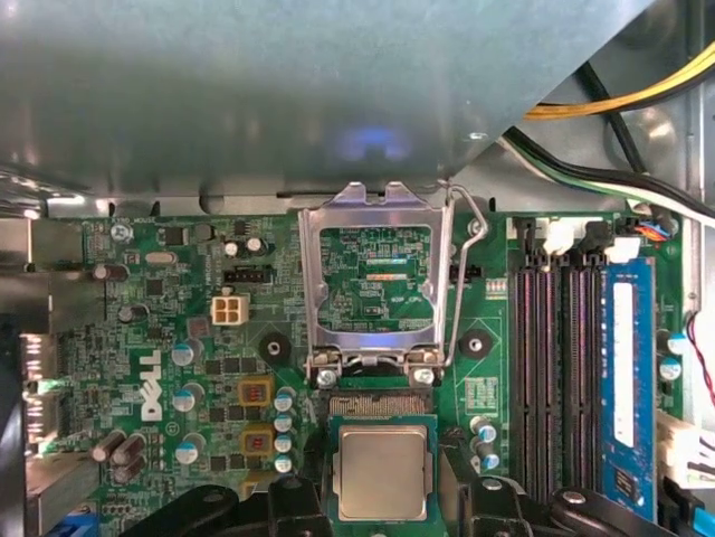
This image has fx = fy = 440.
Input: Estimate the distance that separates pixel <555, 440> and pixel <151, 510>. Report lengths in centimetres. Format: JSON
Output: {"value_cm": 15.3}
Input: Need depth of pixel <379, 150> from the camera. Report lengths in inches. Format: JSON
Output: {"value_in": 4.2}
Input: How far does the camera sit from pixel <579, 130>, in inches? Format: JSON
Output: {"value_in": 6.9}
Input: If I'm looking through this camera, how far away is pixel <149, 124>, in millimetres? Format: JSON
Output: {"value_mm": 86}
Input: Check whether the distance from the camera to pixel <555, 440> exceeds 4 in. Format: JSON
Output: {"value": true}
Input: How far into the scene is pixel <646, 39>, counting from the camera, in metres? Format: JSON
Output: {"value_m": 0.175}
